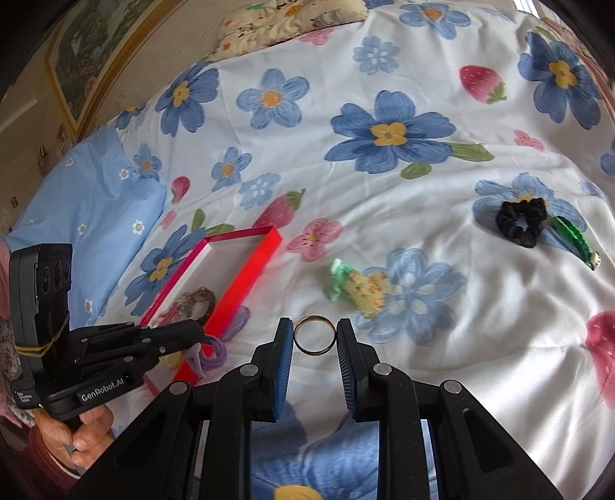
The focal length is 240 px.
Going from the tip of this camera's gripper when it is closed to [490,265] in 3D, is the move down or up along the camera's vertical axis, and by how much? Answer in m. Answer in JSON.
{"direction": "up", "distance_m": 0.035}

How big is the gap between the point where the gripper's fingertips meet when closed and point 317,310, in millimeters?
112

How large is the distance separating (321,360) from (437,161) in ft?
1.166

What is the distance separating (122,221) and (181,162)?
284 mm

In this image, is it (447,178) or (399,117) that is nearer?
(447,178)

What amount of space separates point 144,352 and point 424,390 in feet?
0.539

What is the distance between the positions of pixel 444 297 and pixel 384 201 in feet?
0.551

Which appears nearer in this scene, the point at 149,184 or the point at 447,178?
the point at 447,178

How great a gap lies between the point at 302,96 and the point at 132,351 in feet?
1.892

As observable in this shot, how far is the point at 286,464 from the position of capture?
0.374 ft

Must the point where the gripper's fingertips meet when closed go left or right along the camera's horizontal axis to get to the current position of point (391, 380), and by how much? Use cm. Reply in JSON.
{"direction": "right", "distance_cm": 2.7}

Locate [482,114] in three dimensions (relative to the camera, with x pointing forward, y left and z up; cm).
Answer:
(33.5, -36.9, 32.2)

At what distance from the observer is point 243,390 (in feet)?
0.220

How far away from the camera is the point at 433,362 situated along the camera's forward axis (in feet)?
0.505

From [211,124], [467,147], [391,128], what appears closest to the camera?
[467,147]

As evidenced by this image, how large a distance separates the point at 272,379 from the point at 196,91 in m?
0.718

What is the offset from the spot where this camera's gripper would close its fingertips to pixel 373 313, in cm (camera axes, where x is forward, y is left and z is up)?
(8.4, -5.6, -1.1)

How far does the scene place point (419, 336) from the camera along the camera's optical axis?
0.580 ft

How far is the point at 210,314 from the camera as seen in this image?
299 millimetres

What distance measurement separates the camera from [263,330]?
24.7 cm

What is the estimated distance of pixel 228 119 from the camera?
1.688ft

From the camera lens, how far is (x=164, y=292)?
38.8cm

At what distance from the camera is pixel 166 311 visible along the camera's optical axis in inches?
14.70

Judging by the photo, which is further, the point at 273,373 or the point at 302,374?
the point at 302,374

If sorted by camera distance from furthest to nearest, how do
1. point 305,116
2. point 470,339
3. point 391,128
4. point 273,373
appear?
1. point 305,116
2. point 391,128
3. point 470,339
4. point 273,373

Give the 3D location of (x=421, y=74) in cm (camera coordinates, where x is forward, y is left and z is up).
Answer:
(35.9, -24.4, 42.2)

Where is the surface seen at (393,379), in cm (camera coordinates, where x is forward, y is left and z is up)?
(7.3, -2.9, -4.1)
